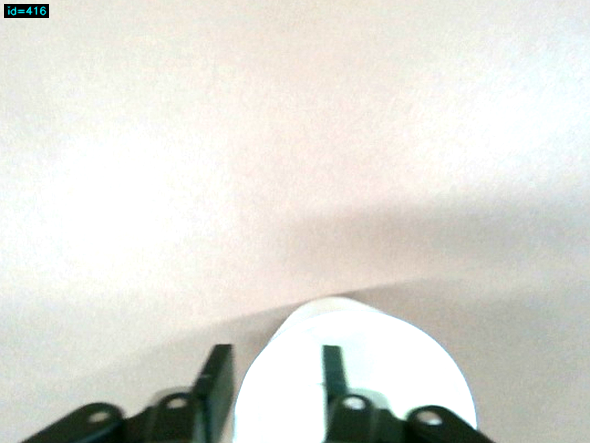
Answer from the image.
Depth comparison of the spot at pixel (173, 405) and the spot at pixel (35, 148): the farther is the spot at pixel (35, 148).
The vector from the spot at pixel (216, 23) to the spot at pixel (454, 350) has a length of 204 mm.
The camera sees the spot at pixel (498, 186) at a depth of 215 mm.
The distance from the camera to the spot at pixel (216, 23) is 215 mm.
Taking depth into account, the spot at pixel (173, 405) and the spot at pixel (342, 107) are 156 mm apart.
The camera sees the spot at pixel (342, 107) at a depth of 215 mm.
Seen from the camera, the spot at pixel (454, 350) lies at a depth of 216 mm.
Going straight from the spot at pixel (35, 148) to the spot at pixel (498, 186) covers 234 mm.
